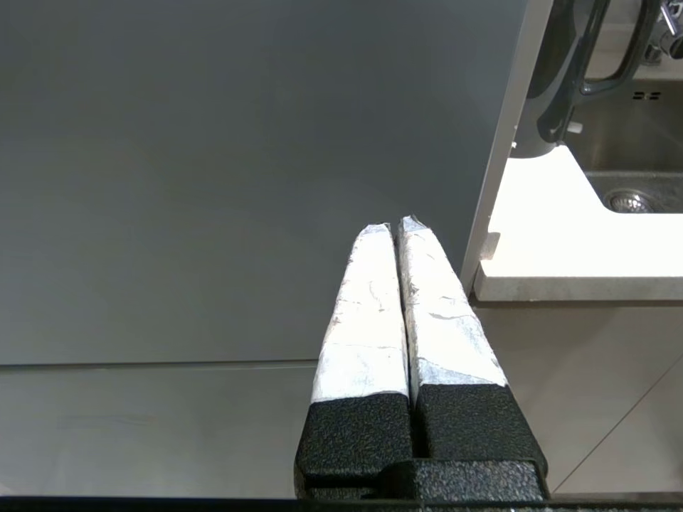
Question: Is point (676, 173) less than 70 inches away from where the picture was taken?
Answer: yes

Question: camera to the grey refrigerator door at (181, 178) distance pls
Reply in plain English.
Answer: The range from the camera to the grey refrigerator door at (181, 178) is 11.9 inches.

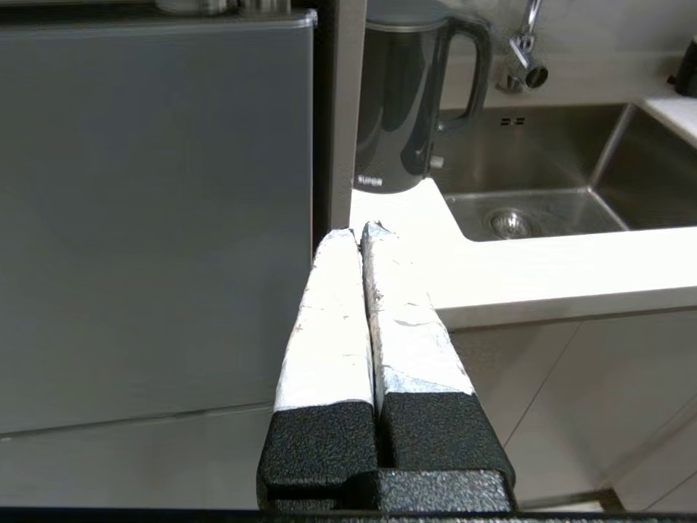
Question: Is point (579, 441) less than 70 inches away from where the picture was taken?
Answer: yes

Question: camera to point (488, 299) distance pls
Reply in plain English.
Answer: The range from the camera to point (488, 299) is 21.7 inches.

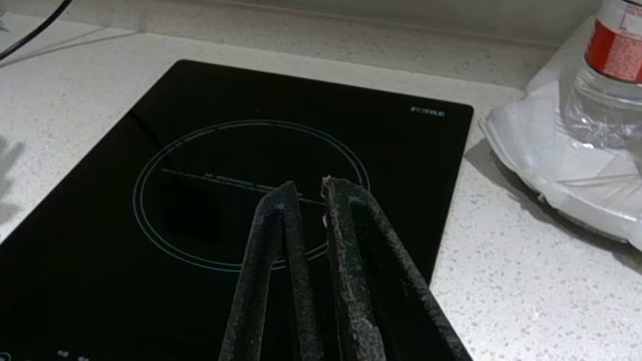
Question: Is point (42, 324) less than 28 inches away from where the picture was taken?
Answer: yes

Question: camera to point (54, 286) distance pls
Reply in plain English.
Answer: The range from the camera to point (54, 286) is 17.0 inches.

